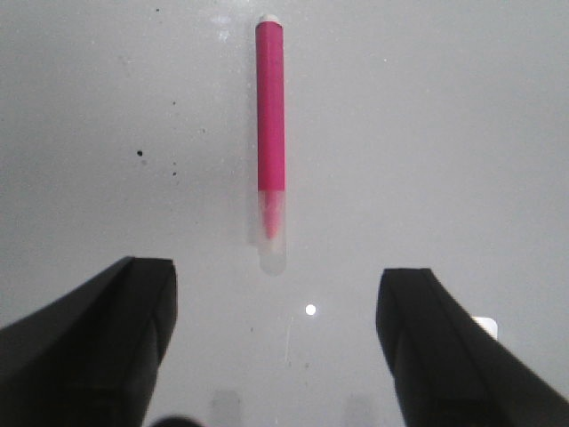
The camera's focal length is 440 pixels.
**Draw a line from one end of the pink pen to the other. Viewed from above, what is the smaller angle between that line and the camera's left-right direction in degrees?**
89

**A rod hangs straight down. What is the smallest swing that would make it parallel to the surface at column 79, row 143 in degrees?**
90

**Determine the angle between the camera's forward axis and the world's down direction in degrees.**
2

